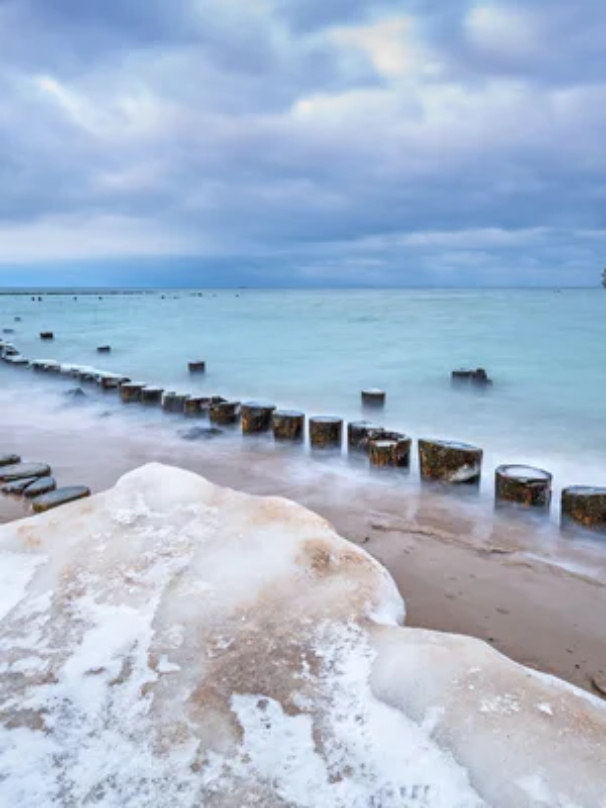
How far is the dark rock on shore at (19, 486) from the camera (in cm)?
564.3
